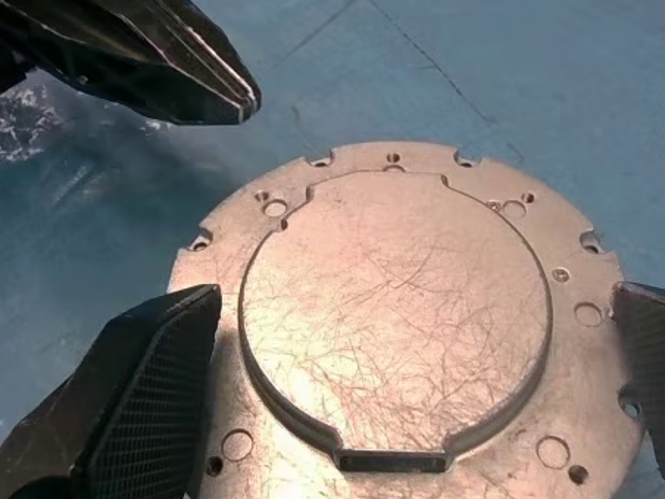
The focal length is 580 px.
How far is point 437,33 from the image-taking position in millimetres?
221

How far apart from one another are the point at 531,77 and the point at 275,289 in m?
0.148

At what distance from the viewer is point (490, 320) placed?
0.302 feet

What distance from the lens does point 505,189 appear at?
115 mm

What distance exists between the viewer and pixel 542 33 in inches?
8.60

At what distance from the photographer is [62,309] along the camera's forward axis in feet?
0.515

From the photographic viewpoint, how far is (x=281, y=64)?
0.704ft

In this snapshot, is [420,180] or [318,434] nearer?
[318,434]

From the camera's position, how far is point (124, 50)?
0.393 feet

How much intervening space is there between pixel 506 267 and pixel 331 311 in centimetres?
3.0

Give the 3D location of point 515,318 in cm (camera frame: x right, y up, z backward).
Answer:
(2.9, -1.1, -9.2)

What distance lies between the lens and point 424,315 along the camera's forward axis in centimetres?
9.3

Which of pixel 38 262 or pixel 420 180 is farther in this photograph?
pixel 38 262

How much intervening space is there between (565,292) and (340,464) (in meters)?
0.049

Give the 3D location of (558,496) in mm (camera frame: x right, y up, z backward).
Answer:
(32, -35, -81)

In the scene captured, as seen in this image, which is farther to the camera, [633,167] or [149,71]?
[633,167]

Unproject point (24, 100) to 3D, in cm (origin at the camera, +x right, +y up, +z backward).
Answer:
(-11.1, 5.3, -21.0)

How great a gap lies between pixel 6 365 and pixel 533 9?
0.220 meters

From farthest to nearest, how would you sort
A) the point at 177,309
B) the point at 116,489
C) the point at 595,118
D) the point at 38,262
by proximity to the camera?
the point at 595,118
the point at 38,262
the point at 177,309
the point at 116,489

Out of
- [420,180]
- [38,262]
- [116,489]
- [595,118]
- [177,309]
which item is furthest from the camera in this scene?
[595,118]

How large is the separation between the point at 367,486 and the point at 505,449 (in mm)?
21

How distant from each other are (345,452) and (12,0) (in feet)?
0.376

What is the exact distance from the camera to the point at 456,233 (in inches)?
4.01
